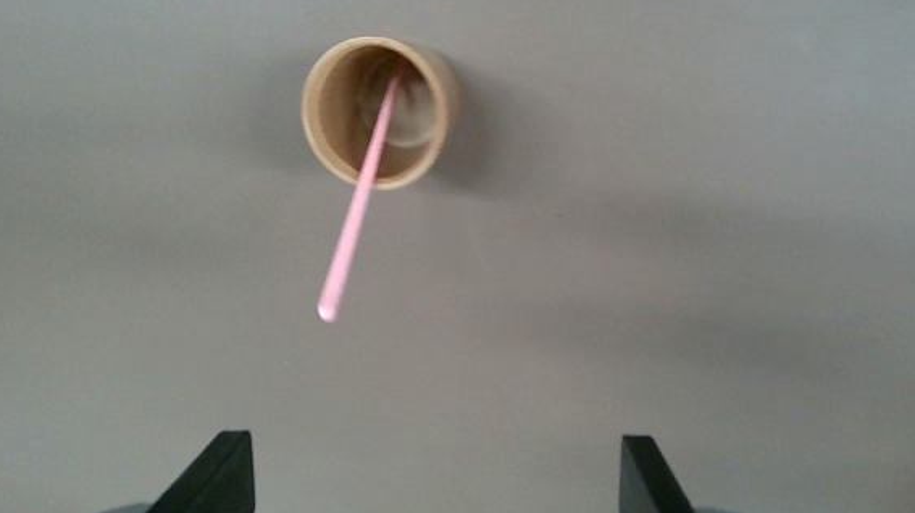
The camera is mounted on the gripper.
**The gripper should back off from the pink chopstick @ 331,296; which way should it move sideways?**
Right.

**What's the sideways direction that gets the gripper clear of the tan cup @ 331,110?**
Right.

**Toward the tan cup @ 331,110, does the pink chopstick @ 331,296 need to move up or down in the image?**
Up.

